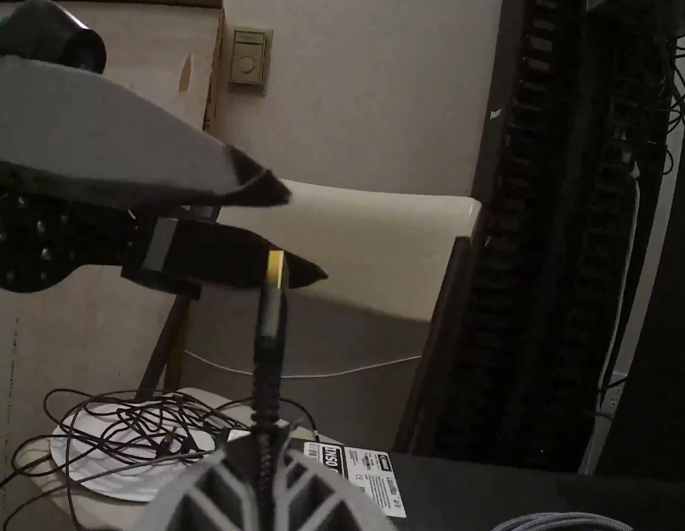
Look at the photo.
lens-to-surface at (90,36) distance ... 7.0 in
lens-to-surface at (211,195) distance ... 4.0 in
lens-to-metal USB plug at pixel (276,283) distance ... 4.7 in
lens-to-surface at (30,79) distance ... 3.7 in
